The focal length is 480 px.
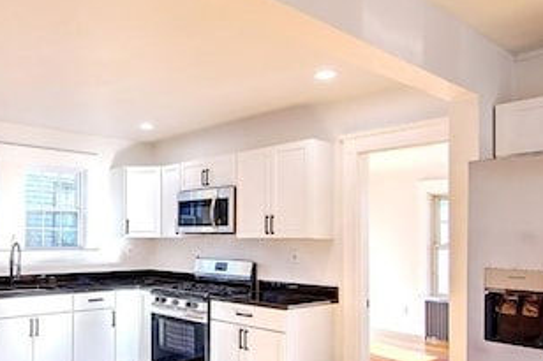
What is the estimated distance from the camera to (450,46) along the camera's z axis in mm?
2713

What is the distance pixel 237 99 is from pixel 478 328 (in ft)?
7.82

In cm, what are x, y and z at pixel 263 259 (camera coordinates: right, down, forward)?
(-11, 76, 455)

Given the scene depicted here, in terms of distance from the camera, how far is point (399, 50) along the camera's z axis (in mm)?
2332

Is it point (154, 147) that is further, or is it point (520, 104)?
point (154, 147)

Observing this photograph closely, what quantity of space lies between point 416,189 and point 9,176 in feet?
18.1

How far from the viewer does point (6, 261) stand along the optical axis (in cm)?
423

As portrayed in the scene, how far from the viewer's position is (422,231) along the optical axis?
24.2 feet

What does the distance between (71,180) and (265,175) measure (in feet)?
7.34

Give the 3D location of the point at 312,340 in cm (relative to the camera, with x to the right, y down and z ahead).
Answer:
(29, 124, 376)

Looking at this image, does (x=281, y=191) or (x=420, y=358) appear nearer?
(x=281, y=191)

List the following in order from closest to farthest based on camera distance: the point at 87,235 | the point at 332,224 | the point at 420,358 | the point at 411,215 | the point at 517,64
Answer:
the point at 517,64 → the point at 332,224 → the point at 87,235 → the point at 420,358 → the point at 411,215

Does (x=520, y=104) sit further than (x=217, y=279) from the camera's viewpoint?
No

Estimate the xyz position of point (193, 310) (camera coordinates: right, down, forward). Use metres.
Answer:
(-0.71, 1.16, 4.12)

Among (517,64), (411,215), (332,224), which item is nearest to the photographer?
(517,64)

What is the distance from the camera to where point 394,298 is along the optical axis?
7538 mm

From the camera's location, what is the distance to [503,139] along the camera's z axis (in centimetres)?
301

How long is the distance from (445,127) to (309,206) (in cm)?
105

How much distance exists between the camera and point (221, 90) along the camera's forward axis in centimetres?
375

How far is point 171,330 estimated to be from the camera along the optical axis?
427 cm

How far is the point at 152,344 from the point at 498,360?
3032mm

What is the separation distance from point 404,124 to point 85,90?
2.36 m

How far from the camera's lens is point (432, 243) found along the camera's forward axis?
24.3ft
